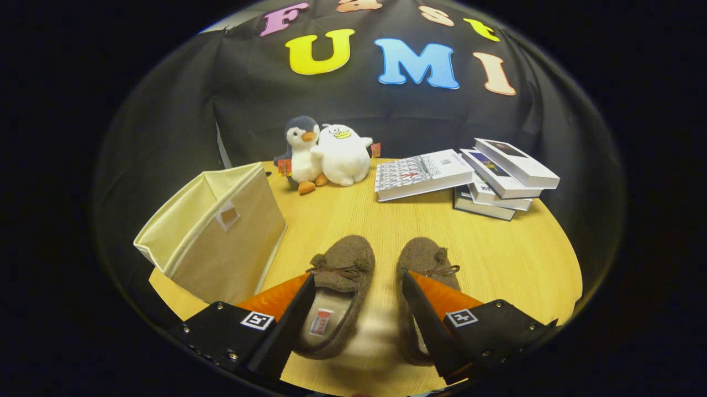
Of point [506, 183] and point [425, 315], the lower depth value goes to point [425, 315].
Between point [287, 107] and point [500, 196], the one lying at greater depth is point [287, 107].
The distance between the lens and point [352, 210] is 42 centimetres.
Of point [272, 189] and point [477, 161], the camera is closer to point [477, 161].
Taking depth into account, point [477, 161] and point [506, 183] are 13 centimetres apart.
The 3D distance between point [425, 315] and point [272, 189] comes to 58 centimetres.
